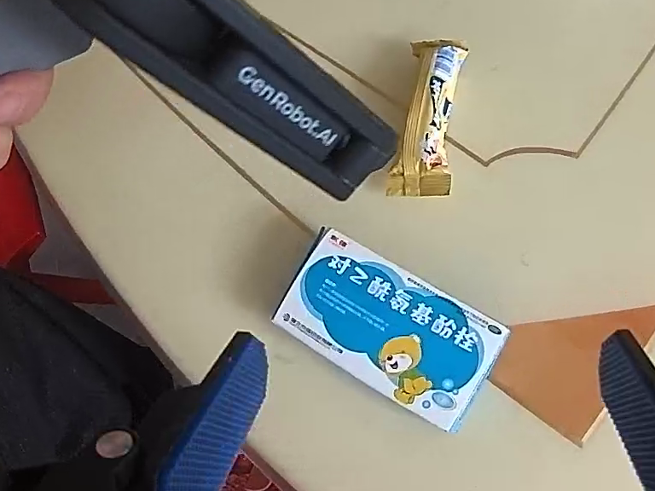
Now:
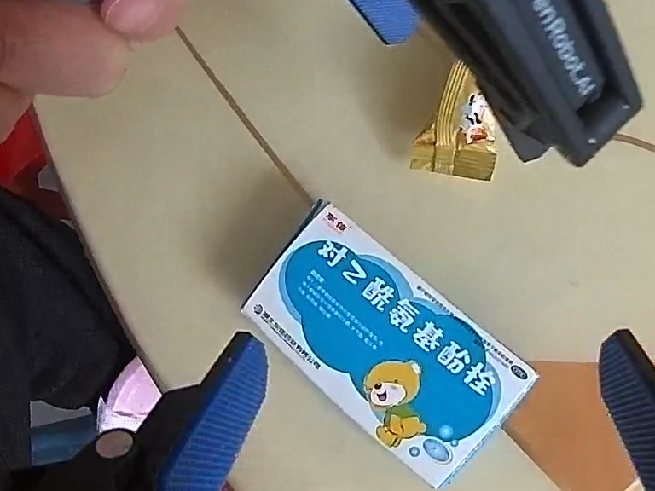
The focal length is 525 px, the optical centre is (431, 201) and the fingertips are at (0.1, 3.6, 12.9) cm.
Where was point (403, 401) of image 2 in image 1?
[411, 366]
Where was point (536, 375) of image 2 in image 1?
[507, 330]
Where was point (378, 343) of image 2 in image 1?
[385, 325]
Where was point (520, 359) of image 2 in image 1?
[493, 319]
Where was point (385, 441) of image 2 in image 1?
[401, 400]
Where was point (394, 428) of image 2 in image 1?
[407, 388]
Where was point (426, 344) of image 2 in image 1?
[421, 320]
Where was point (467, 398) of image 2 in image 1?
[459, 356]
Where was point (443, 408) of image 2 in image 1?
[443, 366]
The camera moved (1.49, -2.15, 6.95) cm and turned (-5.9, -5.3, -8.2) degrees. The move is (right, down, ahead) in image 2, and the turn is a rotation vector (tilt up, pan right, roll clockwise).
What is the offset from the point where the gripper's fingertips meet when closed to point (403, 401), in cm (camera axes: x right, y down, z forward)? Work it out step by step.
Match in image 1: (411, 366)
Lens distortion: small
Without the rotation = (411, 366) rotated by (5.9, 5.3, 8.2) degrees = (440, 307)
Disparity in y = 307 - 401 = -94 px
Pixels from centre = 307 - 201 = 106 px
Depth = (focal length * move down - pixels from centre * move ahead) / disparity = (525 * (-2.15) - 106 * 6.95) / (-94) = (-1128.75 - 736.7) / (-94) = -1865.45 / (-94) = 19.8 cm
Right of the camera ~ -1.1 cm
Down from the camera ~ 8.0 cm
From the fingertips = (right, down, depth) - fingertips = (-1.1, 8.0, 19.8) - (0.1, 3.6, 12.9) = (-1.2, 4.4, 6.9) cm
Would closing now pinch that exact spot? no
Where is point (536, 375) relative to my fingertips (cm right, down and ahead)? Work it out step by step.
Match in image 1: (507, 330)
Lens distortion: small
Without the rotation = (507, 330) rotated by (5.9, 5.3, 8.2) degrees = (540, 288)
Disparity in y = 288 - 375 = -87 px
Pixels from centre = 288 - 201 = 87 px
Depth = (focal length * move down - pixels from centre * move ahead) / disparity = (525 * (-2.15) - 87 * 6.95) / (-87) = (-1128.75 - 604.65) / (-87) = -1733.4 / (-87) = 19.9 cm
Right of the camera ~ 4.2 cm
Down from the camera ~ 7.0 cm
From the fingertips = (right, down, depth) - fingertips = (4.2, 7.0, 19.9) - (0.1, 3.6, 12.9) = (4.1, 3.4, 7.0) cm
Would closing now pinch that exact spot? no
